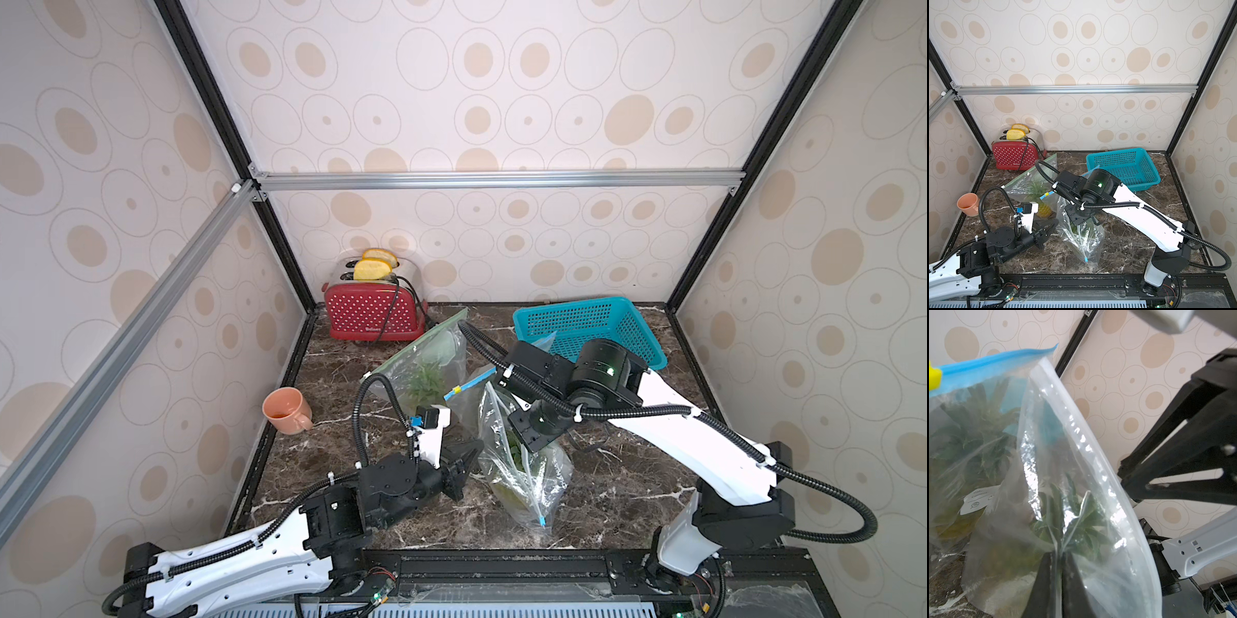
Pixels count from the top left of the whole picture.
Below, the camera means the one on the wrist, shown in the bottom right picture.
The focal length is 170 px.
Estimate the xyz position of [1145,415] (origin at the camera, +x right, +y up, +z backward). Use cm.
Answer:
(22.9, 17.3, -69.7)

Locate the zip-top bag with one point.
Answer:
[1079,496]

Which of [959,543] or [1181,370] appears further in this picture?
[1181,370]

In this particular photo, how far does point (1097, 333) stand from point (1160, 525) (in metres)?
0.781

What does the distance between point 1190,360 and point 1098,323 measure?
39.0 cm

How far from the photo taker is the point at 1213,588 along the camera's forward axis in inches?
25.37

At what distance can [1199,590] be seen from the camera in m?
0.669

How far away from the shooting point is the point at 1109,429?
77.5 cm

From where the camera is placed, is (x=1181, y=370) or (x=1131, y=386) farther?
(x=1131, y=386)

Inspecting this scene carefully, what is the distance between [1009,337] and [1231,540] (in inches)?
31.37

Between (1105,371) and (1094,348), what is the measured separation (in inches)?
4.50

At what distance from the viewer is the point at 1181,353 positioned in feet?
2.029

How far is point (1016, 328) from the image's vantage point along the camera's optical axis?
1.911ft

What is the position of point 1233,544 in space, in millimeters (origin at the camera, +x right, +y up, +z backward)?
(254, -129, -339)

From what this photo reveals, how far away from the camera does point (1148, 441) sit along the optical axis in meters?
0.142

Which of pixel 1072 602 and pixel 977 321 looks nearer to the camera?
pixel 1072 602

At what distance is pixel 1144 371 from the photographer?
679mm

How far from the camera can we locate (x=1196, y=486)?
0.129 metres
